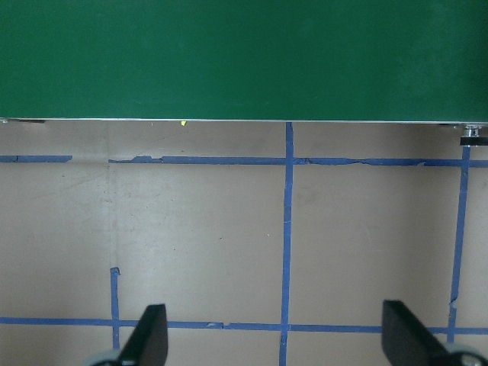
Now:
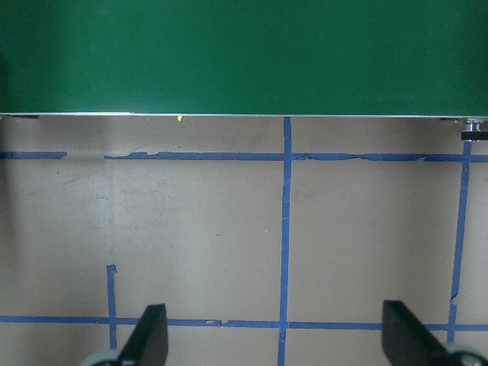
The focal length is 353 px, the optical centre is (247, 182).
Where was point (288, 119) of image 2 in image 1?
[290, 124]
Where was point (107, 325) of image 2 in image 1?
[110, 328]
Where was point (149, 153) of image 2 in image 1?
[153, 157]
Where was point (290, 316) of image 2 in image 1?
[291, 318]
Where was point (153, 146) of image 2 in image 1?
[157, 150]
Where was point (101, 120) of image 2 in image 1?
[105, 124]
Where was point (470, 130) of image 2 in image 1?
[469, 135]
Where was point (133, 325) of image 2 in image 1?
[135, 326]
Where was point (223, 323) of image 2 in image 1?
[224, 326]
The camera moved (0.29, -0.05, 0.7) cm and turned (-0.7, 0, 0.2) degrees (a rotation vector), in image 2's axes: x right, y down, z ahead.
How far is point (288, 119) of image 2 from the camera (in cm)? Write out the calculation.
In image 1: (290, 124)
Lens distortion: small
Without the rotation = (290, 124) rotated by (0.7, 0, -0.2) degrees = (290, 119)
Shift in x = 290 − 288 = 2 px, too small to triangulate
Depth ≈ 47.3 cm
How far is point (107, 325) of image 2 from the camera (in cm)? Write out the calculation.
In image 1: (110, 328)
Lens distortion: small
Without the rotation = (110, 328) rotated by (0.7, 0, -0.2) degrees = (111, 323)
Shift in x = 111 − 107 = 4 px, too small to triangulate
Depth ≈ 51.4 cm
